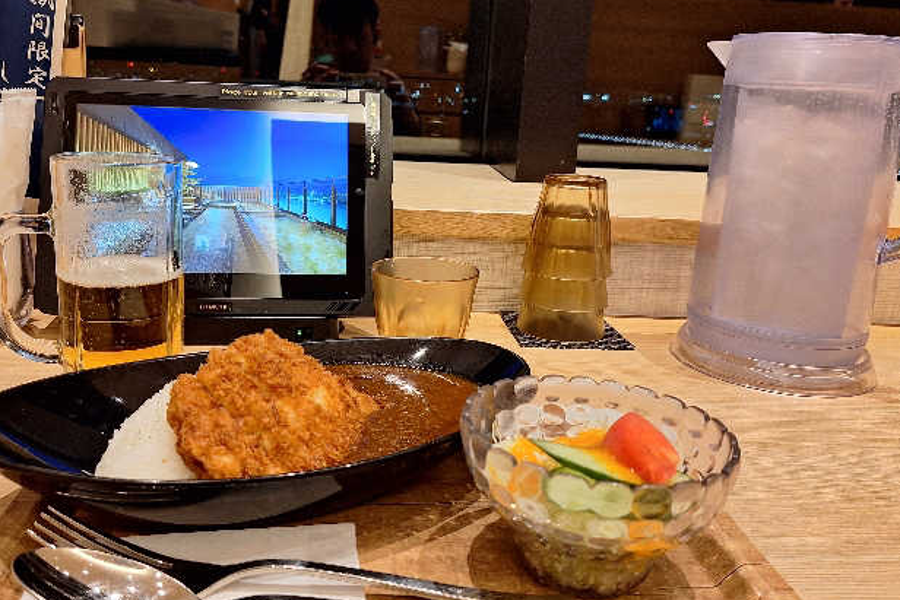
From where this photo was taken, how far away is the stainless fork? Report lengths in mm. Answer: 406mm
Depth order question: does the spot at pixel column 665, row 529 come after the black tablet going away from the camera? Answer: no
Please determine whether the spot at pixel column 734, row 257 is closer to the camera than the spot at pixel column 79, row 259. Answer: no
